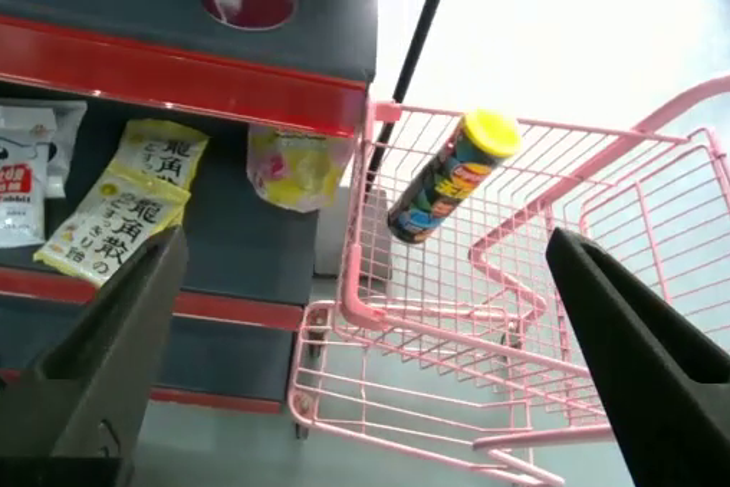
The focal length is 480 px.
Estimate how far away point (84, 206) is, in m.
0.674
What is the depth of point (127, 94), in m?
0.317
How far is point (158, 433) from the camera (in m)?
1.050
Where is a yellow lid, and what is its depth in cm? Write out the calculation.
Pixel: (493, 134)
Edge pixels: (463, 117), (519, 145)
Apparent size = sqrt((519 - 463)^2 + (145 - 117)^2) = 63 px
Real size ≈ 6.4 cm
Distance from the camera = focal length * real size / apparent size = 480 * 6.4 / 63 = 48.8 cm
